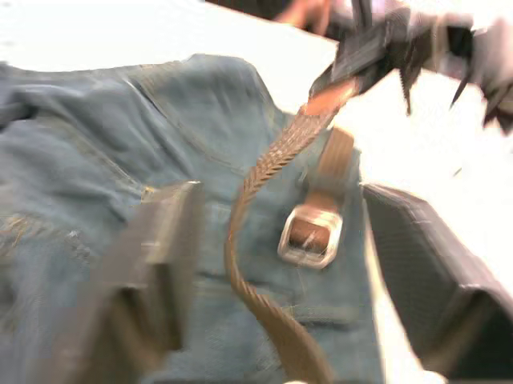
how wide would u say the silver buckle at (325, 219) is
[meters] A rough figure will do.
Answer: That'd be about 0.05 meters.
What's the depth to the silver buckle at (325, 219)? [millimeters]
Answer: Maybe 260 millimeters.
